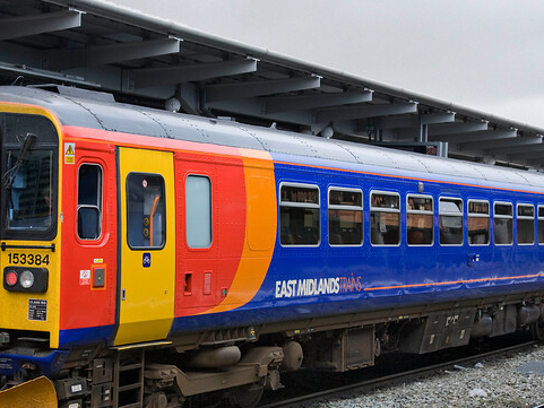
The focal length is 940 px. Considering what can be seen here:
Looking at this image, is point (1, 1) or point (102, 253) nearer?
point (102, 253)

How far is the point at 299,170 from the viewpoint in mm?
11312

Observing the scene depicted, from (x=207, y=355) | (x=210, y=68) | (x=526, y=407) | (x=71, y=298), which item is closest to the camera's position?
(x=71, y=298)

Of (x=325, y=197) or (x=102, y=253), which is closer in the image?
(x=102, y=253)

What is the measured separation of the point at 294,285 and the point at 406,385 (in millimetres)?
3471

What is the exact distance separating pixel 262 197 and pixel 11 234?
128 inches

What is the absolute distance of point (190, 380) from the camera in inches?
383

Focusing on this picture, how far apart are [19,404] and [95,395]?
737mm

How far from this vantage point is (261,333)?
1087 centimetres

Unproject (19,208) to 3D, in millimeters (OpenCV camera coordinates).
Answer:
(-2253, 38, 8296)

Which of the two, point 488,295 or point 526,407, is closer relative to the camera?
point 526,407

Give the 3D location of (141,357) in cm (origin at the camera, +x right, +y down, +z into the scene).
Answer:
(-127, 151, 911)

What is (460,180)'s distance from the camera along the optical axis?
15.2 m

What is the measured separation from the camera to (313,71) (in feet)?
56.0

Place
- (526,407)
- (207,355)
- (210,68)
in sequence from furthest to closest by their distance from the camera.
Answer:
1. (210,68)
2. (526,407)
3. (207,355)

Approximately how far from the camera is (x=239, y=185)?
1022 centimetres

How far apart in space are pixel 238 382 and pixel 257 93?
28.2 feet

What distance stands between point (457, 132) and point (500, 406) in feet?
45.5

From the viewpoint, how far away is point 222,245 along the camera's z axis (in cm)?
992

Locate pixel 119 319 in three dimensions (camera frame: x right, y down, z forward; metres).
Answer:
(-1.40, 1.06, 8.54)

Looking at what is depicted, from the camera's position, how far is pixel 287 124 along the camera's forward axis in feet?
71.2

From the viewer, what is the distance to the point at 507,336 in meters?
21.0

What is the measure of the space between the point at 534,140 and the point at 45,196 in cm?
2214
